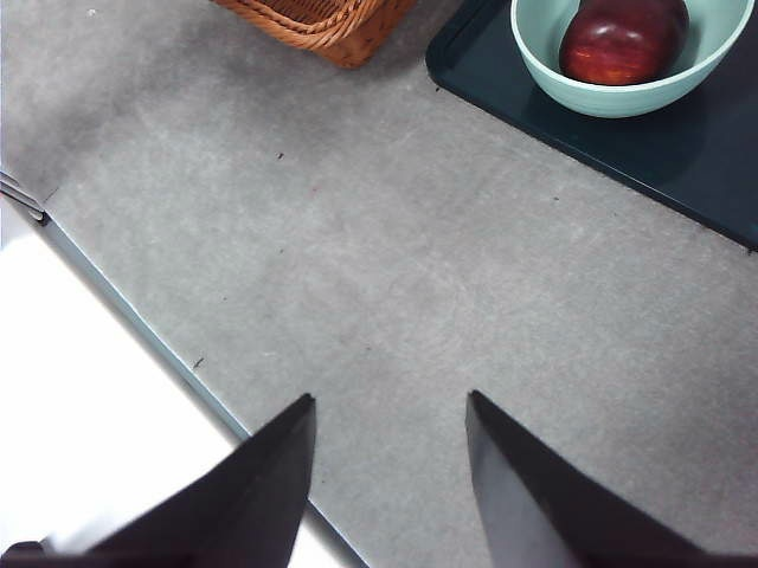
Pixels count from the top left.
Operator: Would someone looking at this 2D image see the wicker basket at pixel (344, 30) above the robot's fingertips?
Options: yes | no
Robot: yes
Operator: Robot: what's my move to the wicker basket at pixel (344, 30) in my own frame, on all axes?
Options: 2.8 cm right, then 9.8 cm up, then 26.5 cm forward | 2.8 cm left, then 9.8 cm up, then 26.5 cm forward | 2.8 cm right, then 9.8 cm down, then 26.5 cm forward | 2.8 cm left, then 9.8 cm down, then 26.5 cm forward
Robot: 2.8 cm left, then 9.8 cm up, then 26.5 cm forward
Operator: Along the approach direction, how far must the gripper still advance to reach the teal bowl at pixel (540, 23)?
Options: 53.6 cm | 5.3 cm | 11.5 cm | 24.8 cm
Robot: 24.8 cm
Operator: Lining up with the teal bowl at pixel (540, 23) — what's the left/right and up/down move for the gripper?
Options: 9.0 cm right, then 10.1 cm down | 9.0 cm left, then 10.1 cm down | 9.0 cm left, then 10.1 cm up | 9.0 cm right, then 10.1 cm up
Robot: 9.0 cm right, then 10.1 cm up
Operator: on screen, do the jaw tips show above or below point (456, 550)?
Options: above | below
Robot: above
